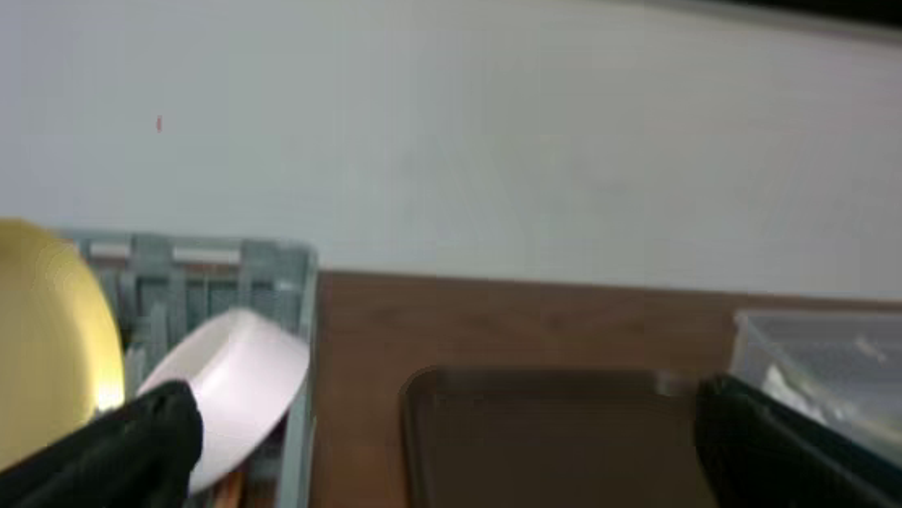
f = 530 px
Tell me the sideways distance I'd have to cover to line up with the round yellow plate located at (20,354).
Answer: 261 mm to the left
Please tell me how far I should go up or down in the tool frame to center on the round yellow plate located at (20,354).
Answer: 146 mm down
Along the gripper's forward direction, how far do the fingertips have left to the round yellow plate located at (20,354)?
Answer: ~183 mm
